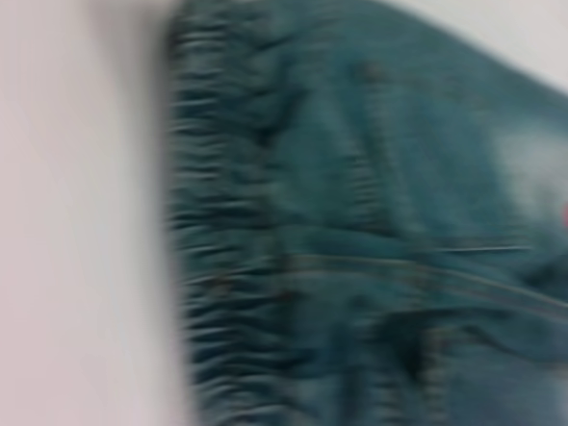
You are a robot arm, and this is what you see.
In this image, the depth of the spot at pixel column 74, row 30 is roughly 26.7 cm.
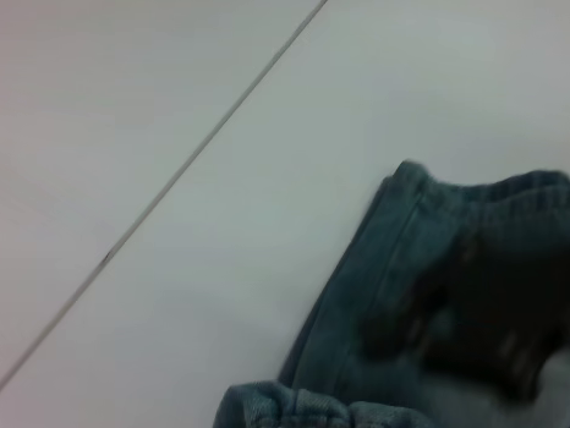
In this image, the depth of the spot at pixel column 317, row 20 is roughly 71.9 cm.
